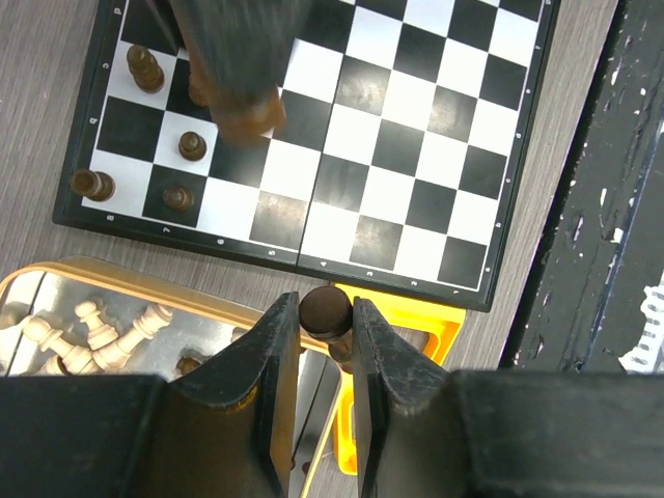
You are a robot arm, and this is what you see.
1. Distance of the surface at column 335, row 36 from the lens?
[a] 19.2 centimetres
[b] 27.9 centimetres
[b]
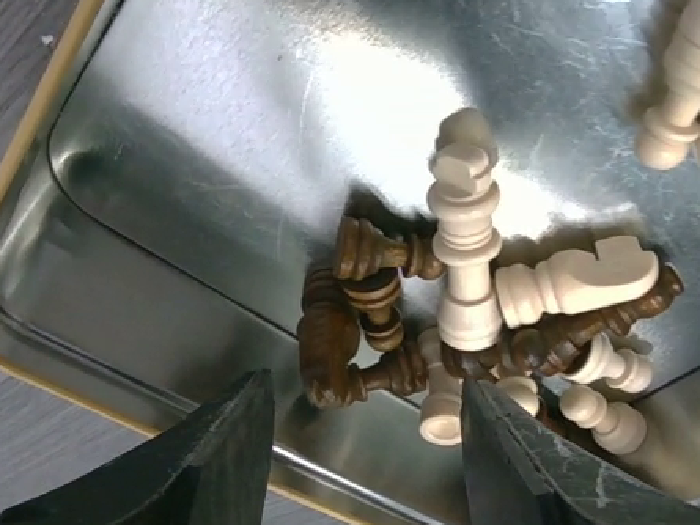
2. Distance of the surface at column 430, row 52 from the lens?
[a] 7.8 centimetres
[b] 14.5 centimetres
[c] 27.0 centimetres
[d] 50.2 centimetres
[b]
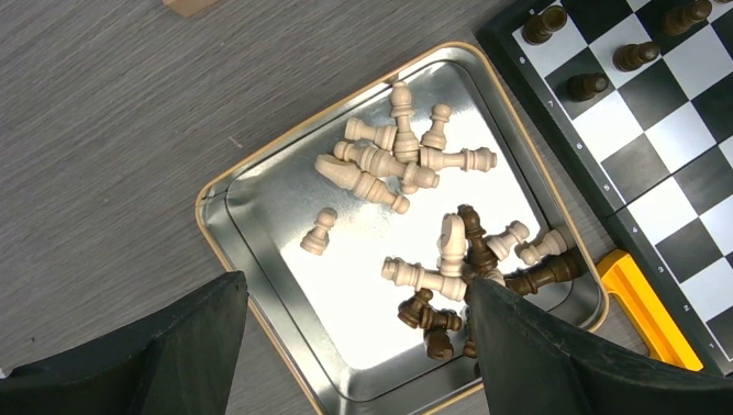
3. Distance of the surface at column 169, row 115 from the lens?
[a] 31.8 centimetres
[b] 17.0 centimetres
[a]
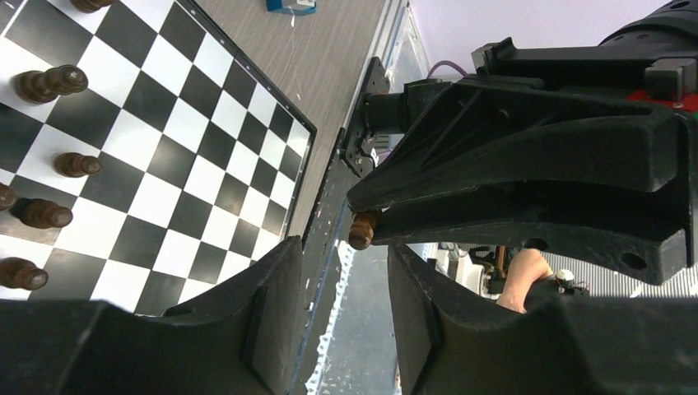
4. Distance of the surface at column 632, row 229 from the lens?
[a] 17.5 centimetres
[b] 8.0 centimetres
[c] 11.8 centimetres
[c]
